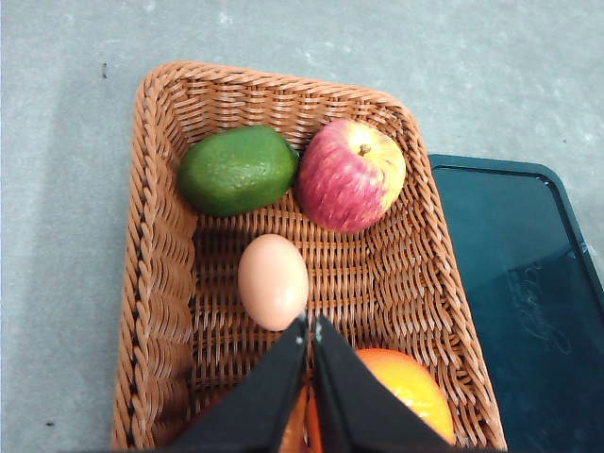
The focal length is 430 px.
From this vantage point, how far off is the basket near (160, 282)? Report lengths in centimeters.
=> around 23.1 centimeters
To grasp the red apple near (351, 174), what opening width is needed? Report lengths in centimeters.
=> around 6.9 centimeters
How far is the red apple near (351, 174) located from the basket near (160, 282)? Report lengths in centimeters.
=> around 12.8 centimeters
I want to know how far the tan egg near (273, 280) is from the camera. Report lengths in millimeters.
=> around 253 millimeters
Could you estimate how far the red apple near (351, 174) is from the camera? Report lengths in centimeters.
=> around 26.6 centimeters
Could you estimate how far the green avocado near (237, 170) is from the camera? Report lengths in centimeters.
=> around 26.1 centimeters
